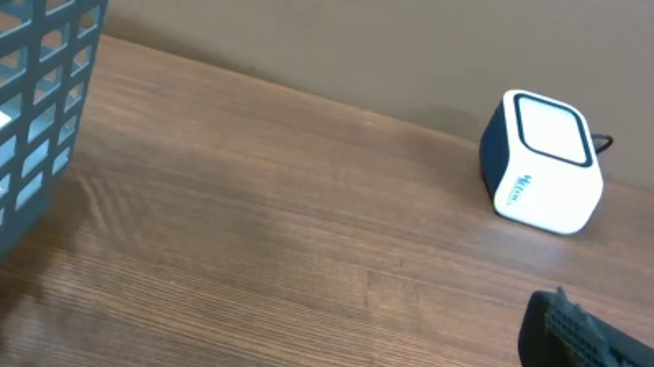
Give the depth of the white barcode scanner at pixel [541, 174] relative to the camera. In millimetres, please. ~476 mm.
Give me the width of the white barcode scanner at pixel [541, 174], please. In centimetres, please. ~11.8 cm.
